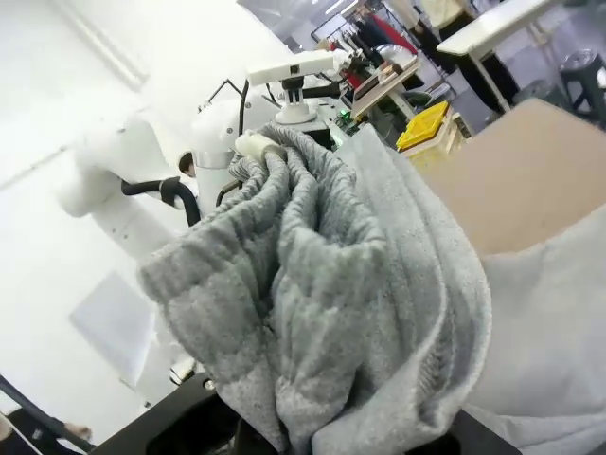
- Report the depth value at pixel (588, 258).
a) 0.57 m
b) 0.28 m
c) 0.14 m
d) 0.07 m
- b
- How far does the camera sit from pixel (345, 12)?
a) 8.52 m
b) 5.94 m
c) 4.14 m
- b
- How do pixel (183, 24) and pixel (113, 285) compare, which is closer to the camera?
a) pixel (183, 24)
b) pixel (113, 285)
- b
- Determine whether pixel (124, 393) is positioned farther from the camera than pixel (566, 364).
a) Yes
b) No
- a
